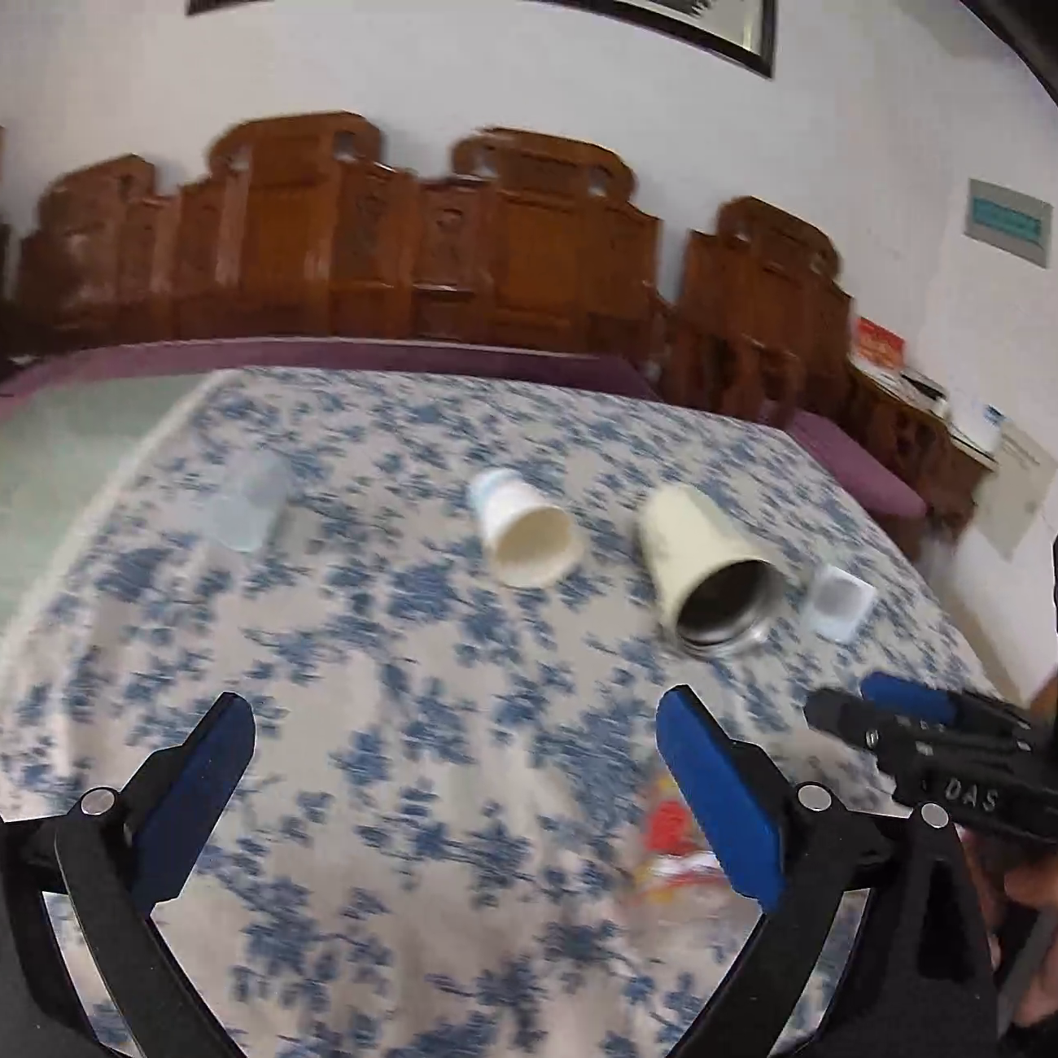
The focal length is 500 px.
(1) How far is the white paper cup at pixel (523, 530) from me, looking through this camera, in centimetres?
Solution: 35.2
(2) How much jaw opening does the white paper cup at pixel (523, 530) require, in centimetres?
Solution: 6.3
(3) Estimate the actual length of the white paper cup at pixel (523, 530). (Unit: centimetres)
Solution: 9.9
(4) I want the one farther from the camera, the small white square cup at pixel (838, 603) or the purple bench cushion at pixel (377, 355).
Solution: purple bench cushion
(5) Need the farther of the blue-and-white floral tablecloth at pixel (426, 668) and the faint pale cup at pixel (251, 509) from the camera.
Solution: faint pale cup
